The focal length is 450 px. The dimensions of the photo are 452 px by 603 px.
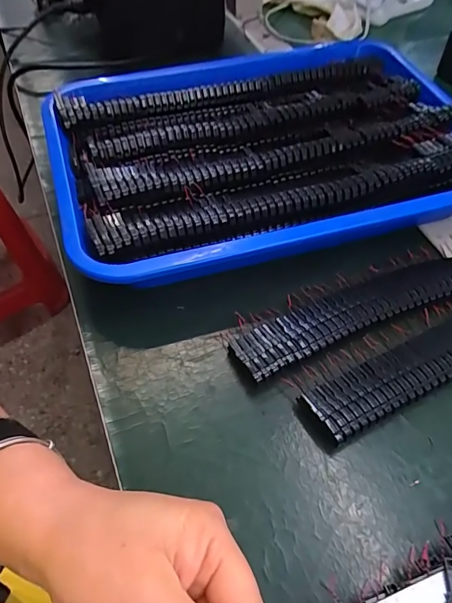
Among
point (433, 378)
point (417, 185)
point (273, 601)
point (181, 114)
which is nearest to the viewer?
point (273, 601)

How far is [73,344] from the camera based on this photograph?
1242 millimetres

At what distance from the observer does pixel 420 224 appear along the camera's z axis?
399mm

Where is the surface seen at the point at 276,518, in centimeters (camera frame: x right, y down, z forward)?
(2.9, 12.5, 24.3)

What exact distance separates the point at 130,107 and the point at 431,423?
366 millimetres

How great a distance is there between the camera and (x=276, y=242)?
0.33 meters

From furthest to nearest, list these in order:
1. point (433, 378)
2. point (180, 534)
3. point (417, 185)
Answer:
point (417, 185) → point (433, 378) → point (180, 534)

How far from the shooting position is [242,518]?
243 millimetres

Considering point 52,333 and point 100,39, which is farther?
point 52,333

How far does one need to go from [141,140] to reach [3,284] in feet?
3.94

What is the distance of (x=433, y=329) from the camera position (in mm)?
316

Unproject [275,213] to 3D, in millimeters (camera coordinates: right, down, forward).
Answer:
(36, -62, 340)

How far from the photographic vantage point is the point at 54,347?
124.3cm

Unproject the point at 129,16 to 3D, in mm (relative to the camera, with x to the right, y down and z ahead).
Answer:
(-116, -334, 586)

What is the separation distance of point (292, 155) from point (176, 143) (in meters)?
0.10

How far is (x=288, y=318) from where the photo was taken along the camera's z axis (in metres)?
0.32

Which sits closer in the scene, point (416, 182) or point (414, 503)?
point (414, 503)

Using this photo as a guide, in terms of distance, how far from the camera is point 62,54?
0.62 metres

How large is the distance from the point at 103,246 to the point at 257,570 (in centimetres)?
22.8

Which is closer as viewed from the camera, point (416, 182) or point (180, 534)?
point (180, 534)

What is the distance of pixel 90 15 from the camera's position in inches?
25.09

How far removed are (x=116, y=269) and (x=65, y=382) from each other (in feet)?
3.23

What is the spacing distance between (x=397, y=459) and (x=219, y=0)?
0.55m
